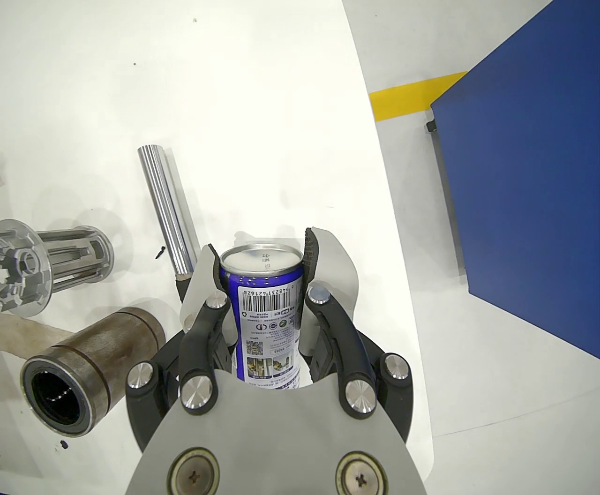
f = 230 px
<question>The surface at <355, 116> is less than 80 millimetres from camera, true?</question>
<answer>Nope.</answer>
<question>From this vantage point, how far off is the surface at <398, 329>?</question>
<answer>~152 millimetres.</answer>
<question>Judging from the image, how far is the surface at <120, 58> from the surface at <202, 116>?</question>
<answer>~71 millimetres.</answer>
